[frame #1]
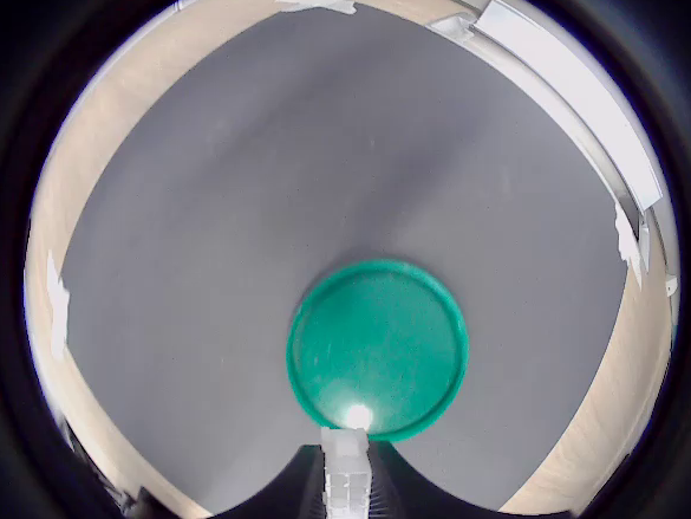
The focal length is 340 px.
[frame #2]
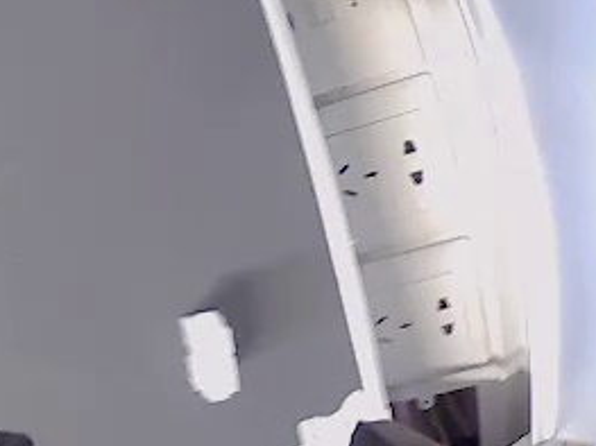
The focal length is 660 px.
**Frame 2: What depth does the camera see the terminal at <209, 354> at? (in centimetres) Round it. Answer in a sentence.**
The z-distance from the camera to the terminal at <209, 354> is 22 cm.

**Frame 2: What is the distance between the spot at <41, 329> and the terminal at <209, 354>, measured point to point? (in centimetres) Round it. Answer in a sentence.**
Going straight from the spot at <41, 329> to the terminal at <209, 354> covers 6 cm.

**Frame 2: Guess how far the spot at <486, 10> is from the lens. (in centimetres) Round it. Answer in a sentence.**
The distance from the camera to the spot at <486, 10> is 25 cm.

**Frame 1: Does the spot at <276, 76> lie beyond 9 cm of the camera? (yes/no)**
yes

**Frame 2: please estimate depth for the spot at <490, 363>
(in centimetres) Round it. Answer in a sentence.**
From the look of it, the spot at <490, 363> is 35 cm from the camera.

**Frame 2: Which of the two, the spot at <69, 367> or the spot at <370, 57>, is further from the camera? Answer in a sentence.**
Measured from the camera, the farther of the spot at <69, 367> and the spot at <370, 57> is the spot at <370, 57>.

